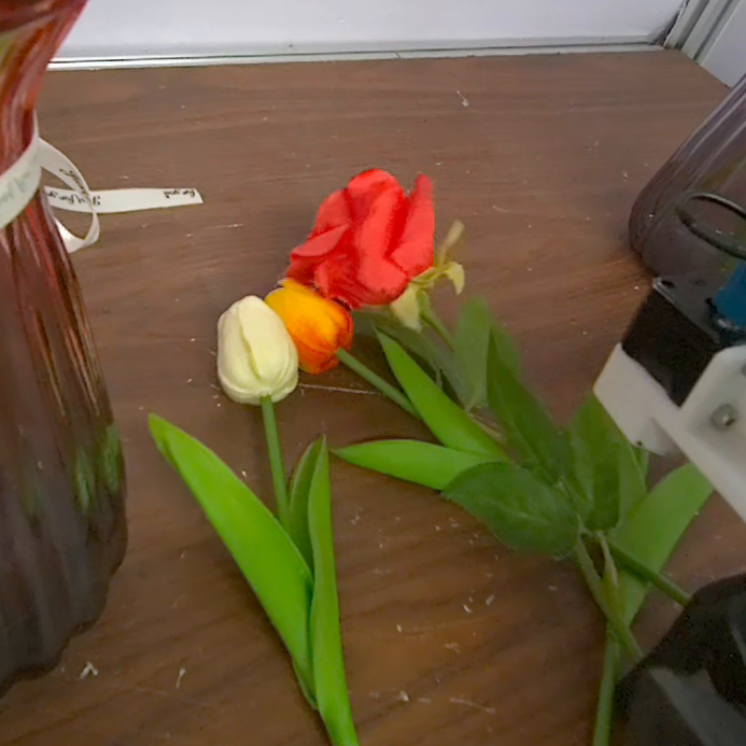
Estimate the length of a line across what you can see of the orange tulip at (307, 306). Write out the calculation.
Physical size: about 3.8 cm
Opposite edges: (292, 279), (335, 356)
Size in the image = sqrt((335 - 292)^2 + (356 - 279)^2) = 88 px
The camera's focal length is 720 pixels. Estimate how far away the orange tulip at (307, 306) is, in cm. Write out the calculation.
Depth = focal length * physical size / size in the image = 720 * 3.8 / 88 = 31.1 cm
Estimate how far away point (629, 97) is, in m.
0.62
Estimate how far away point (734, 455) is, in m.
0.21
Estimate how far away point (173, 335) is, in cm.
34.0
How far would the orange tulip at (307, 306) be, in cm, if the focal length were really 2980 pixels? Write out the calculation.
Depth = focal length * physical size / size in the image = 2980 * 3.8 / 88 = 128.7 cm
